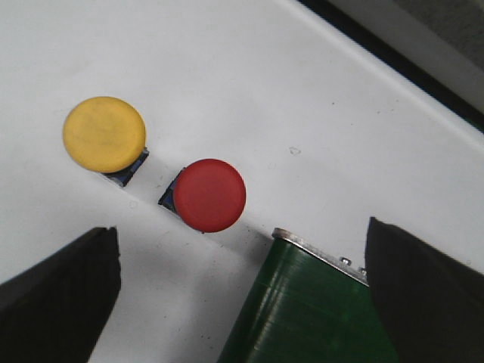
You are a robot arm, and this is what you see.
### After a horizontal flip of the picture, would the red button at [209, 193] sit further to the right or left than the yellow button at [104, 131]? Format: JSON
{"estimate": "left"}

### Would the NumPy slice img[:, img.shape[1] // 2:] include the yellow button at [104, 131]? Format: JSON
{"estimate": "no"}

